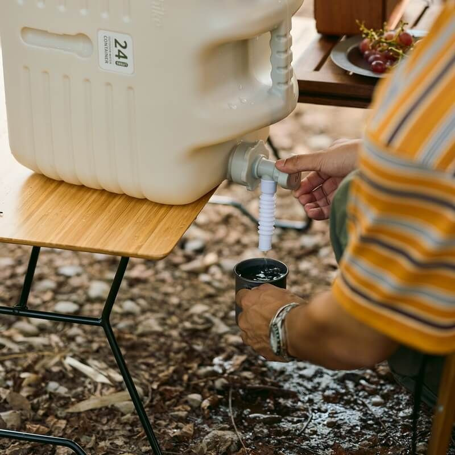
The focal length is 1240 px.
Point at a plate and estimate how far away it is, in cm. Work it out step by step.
Position in the image: (355, 57)
Endpoints: (333, 61), (426, 34)
Apparent size = sqrt((426 - 333)**2 + (61 - 34)**2) = 97 px
Actual size ~ 17.6 cm
Distance = focal length * actual size / apparent size = 1240 * 17.6 / 97 = 225.0 cm
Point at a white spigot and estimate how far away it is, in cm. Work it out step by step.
Position in the image: (269, 178)
Endpoints: (249, 143), (271, 248)
Apparent size = sqrt((271 - 249)**2 + (248 - 143)**2) = 107 px
Actual size ~ 16.7 cm
Distance = focal length * actual size / apparent size = 1240 * 16.7 / 107 = 193.5 cm
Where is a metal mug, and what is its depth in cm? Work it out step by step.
Position in the image: (256, 283)
Endpoints: (235, 288), (285, 264)
Apparent size = sqrt((285 - 235)**2 + (288 - 264)**2) = 55 px
Actual size ~ 8.6 cm
Distance = focal length * actual size / apparent size = 1240 * 8.6 / 55 = 193.9 cm
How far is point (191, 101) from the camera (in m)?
1.783
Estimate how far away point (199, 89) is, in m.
1.778
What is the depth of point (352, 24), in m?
2.378
